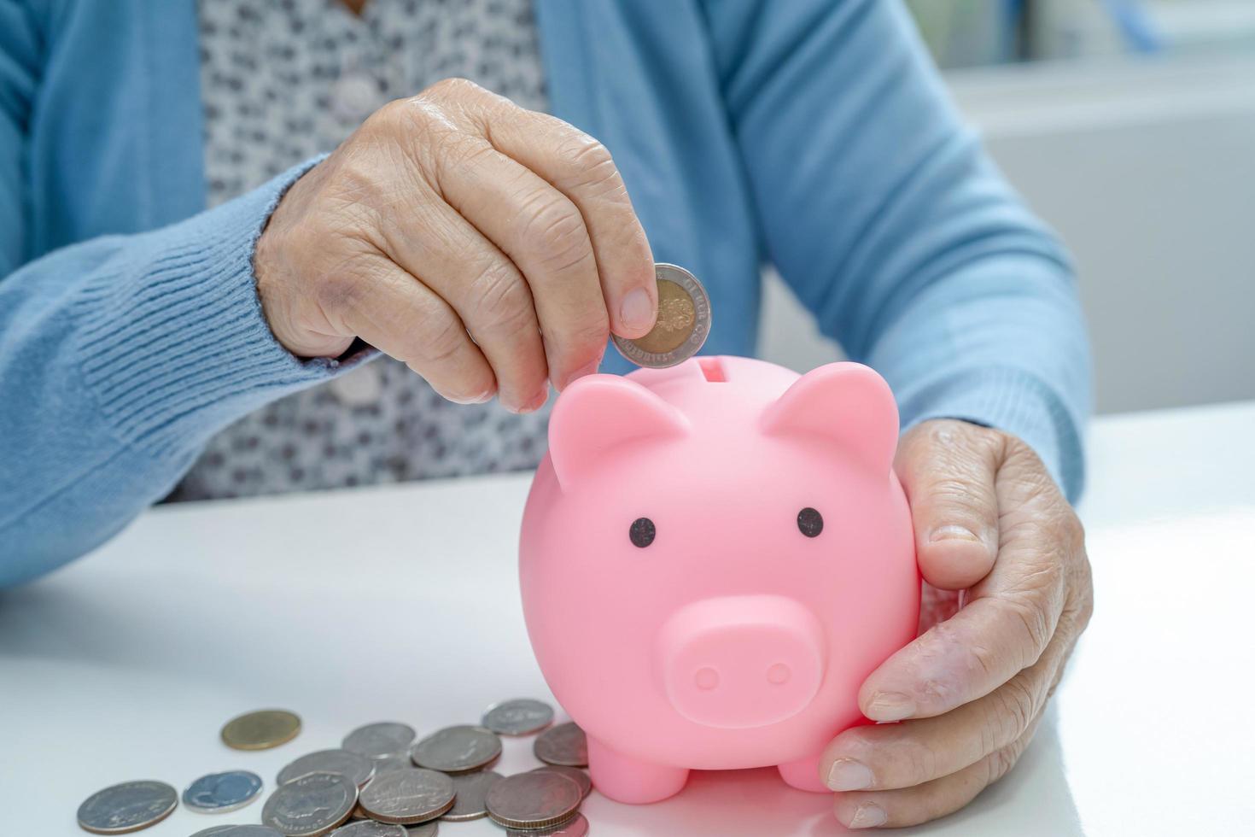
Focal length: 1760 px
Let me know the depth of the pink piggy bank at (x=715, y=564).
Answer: 0.403 m
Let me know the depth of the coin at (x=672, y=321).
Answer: 0.443 m
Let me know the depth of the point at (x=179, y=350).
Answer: 0.486 m
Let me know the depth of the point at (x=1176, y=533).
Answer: 0.568 m
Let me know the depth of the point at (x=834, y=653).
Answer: 0.410 m
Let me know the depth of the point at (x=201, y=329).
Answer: 0.477 m
